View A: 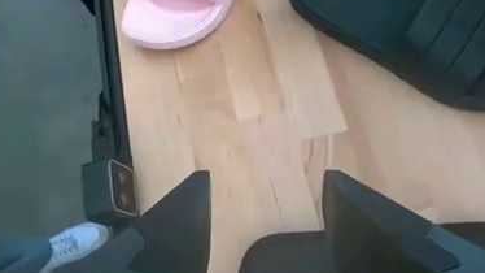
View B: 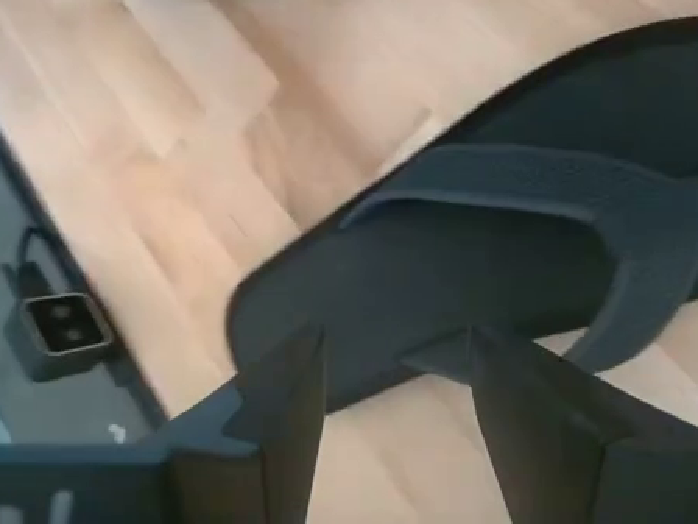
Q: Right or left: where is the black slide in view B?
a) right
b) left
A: a
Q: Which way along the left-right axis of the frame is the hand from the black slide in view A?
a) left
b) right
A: a
